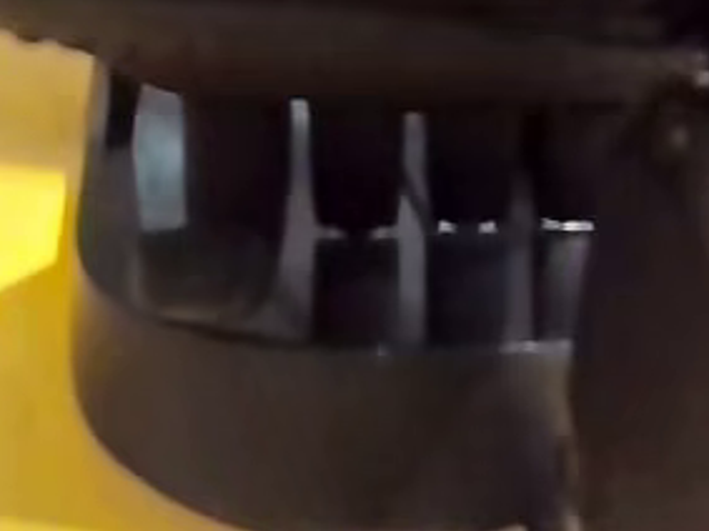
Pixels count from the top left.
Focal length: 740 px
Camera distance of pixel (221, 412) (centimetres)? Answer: Looks like 10.0 centimetres.
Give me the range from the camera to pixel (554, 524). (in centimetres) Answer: Looks like 7.4 centimetres.
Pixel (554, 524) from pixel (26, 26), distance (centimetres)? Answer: Roughly 6.7 centimetres.
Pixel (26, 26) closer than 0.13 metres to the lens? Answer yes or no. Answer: yes
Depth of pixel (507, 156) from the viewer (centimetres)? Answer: Its depth is about 9.3 centimetres.
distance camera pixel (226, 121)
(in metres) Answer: Estimated at 0.090 metres.
